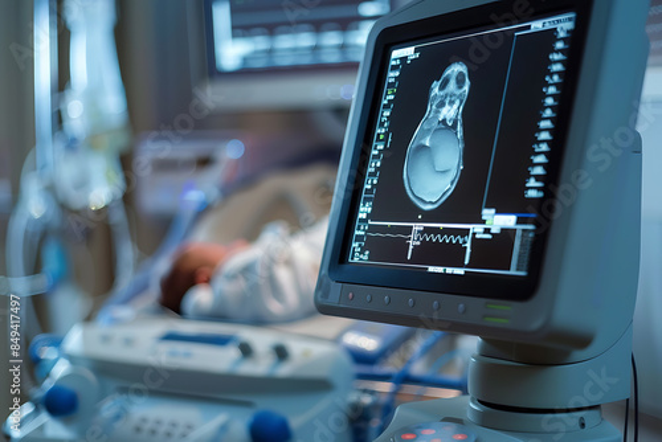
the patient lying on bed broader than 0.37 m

No.

